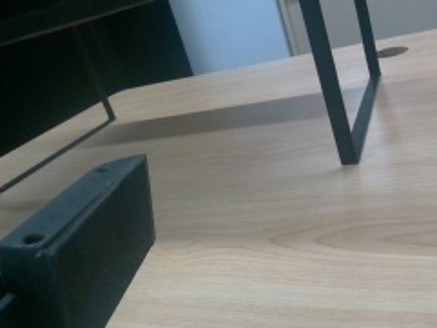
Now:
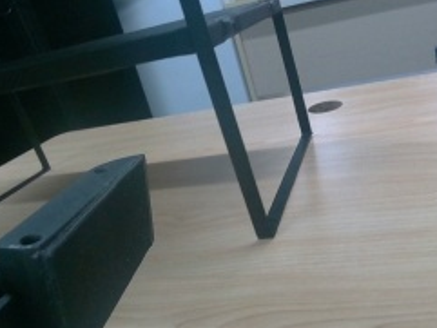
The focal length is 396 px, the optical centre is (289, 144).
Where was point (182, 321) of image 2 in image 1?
[275, 235]
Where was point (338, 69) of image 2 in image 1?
[386, 32]
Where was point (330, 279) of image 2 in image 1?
[429, 196]
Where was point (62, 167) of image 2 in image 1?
[127, 117]
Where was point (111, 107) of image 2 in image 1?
[159, 74]
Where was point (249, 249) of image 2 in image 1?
[333, 174]
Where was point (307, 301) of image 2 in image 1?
[406, 215]
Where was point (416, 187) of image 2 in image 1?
out of view
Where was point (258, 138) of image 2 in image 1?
hidden
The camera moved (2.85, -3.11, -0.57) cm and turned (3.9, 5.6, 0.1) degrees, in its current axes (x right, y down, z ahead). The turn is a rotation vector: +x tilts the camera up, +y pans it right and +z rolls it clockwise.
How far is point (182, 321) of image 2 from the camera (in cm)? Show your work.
Same point in image 1: (275, 235)
Lens distortion: small
Corrected for the turn = (275, 235) rotated by (-3.9, -5.6, -0.1) degrees = (236, 265)
Shift in y = 265 - 321 = -56 px
Pixels from centre = 265 - 144 = 121 px
Depth = (focal length · move down - pixels from centre · move ahead) / shift = (396 · (-3.11) - 121 · (-0.57)) / (-56) = (-1231.56 - (-68.97)) / (-56) = -1162.59 / (-56) = 20.8 cm
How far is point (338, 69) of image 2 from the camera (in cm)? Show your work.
Same point in image 1: (386, 32)
Lens distortion: small
Corrected for the turn = (386, 32) rotated by (-3.9, -5.6, -0.1) degrees = (344, 62)
Shift in y = 62 - 69 = -7 px, too small to triangulate
Estimated depth ≈ 168.6 cm
